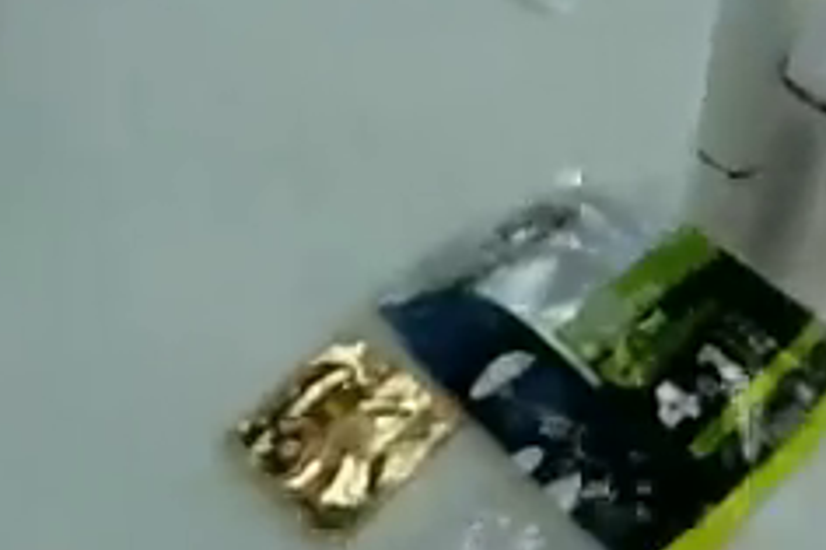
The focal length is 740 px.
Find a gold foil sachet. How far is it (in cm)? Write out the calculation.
Pixel: (348, 429)
Edges: (284, 493), (407, 369)
Span in the image = sqrt((407 - 284)^2 + (493 - 369)^2) = 175 px
Physical span ≈ 6.2 cm
Distance = focal length * physical span / span in the image = 740 * 6.2 / 175 = 26.2 cm
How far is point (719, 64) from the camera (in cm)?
23.0
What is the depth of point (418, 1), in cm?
43.7
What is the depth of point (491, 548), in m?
0.22
